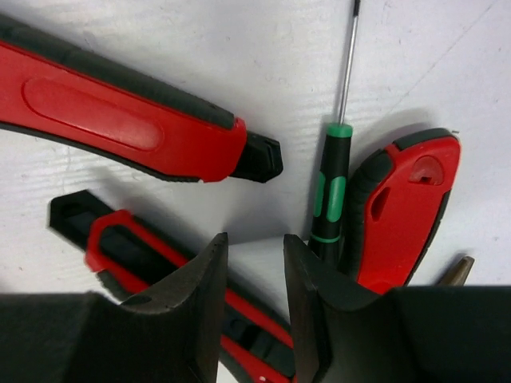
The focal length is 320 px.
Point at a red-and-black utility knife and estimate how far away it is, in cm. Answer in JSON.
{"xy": [66, 95], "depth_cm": 9.7}
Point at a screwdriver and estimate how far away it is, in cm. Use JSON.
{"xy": [325, 231], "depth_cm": 13.9}
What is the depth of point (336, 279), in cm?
8.9
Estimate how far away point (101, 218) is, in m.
0.131
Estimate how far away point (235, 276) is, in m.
0.163
